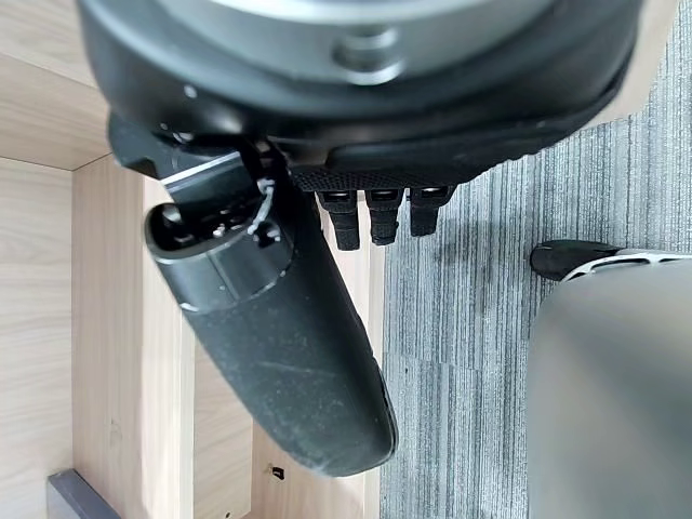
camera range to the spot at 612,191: 514 mm.
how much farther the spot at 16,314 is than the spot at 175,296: 413 mm.
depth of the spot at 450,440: 648 mm.
